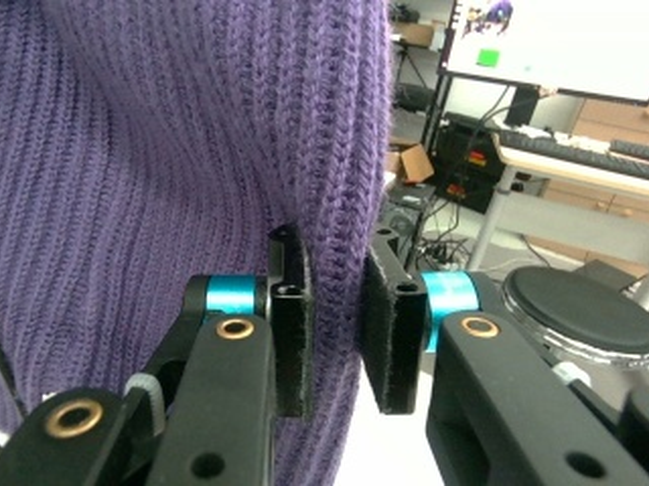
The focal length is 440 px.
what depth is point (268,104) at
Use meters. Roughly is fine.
0.08
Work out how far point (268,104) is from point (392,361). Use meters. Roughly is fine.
0.05
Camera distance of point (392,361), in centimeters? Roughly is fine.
8
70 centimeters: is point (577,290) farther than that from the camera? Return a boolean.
true
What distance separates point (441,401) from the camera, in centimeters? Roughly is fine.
7
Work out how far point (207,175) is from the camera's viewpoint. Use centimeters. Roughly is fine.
11
